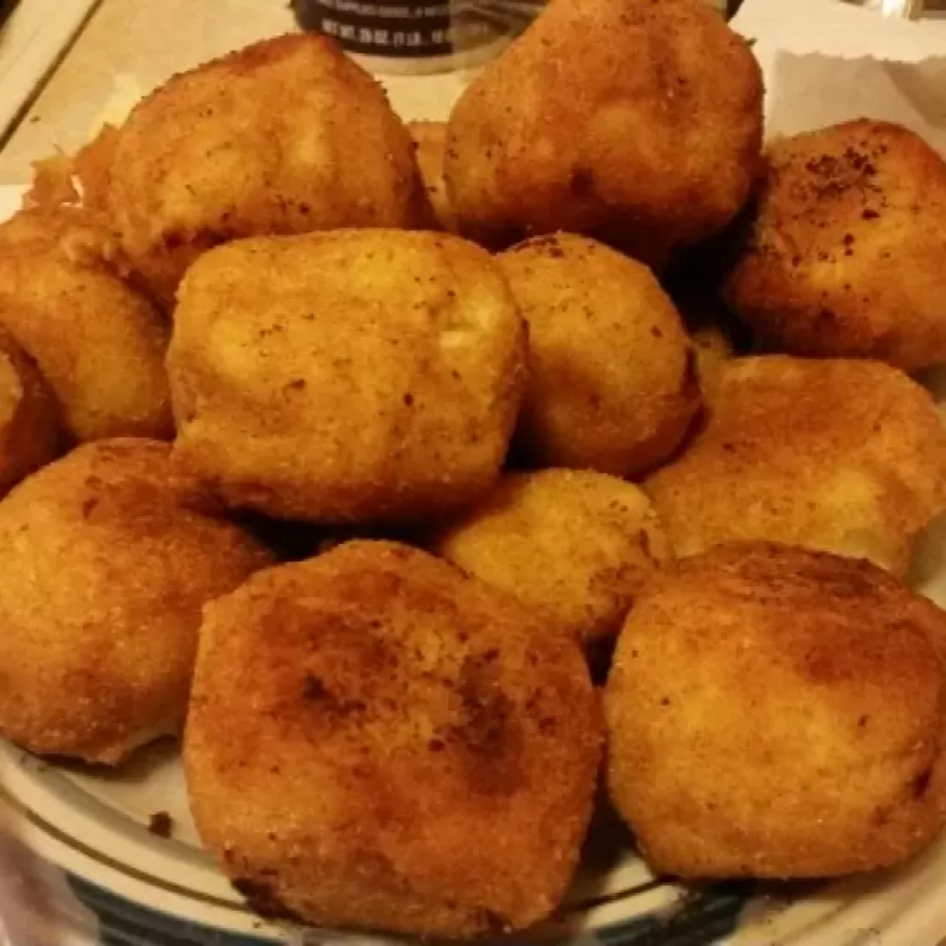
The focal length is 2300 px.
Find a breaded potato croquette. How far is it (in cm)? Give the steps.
Location: (389, 745)
Edges: (200, 654), (581, 840)
Apparent size = √((581 − 200)² + (840 − 654)²) = 424 px
Physical size ≈ 6.4 cm
Depth = focal length × physical size ÷ apparent size = 2300 × 6.4 ÷ 424 = 34.7 cm
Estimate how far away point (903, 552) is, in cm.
40.1
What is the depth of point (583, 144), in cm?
41.8
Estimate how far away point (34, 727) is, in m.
0.373
